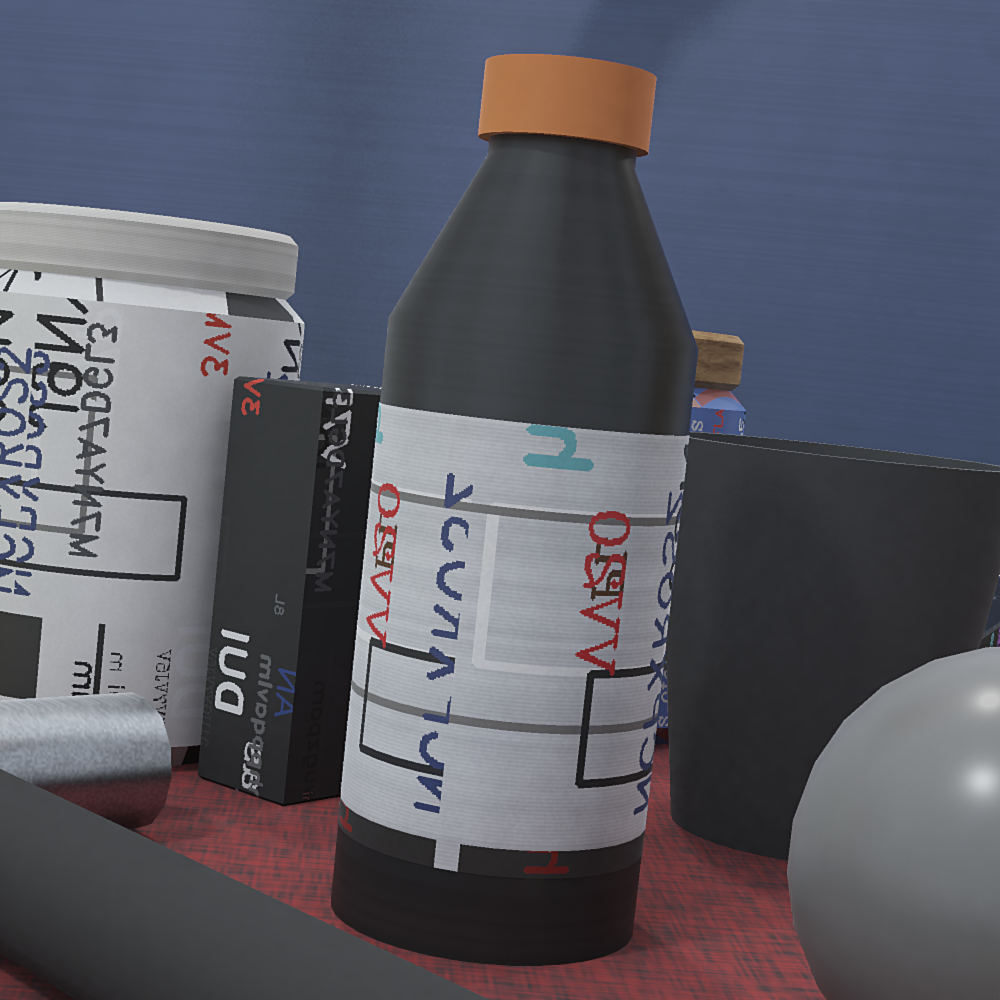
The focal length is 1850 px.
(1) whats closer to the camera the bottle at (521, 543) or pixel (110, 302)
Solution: the bottle at (521, 543)
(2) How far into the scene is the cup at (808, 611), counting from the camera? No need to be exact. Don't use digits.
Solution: thirty-eight centimetres
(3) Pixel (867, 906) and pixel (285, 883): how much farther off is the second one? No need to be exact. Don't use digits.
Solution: nine centimetres
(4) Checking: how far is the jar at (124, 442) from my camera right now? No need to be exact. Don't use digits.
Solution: forty centimetres
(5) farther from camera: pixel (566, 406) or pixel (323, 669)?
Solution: pixel (323, 669)
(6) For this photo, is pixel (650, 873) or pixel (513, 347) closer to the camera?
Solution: pixel (513, 347)
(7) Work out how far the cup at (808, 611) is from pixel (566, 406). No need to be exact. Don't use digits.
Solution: eleven centimetres
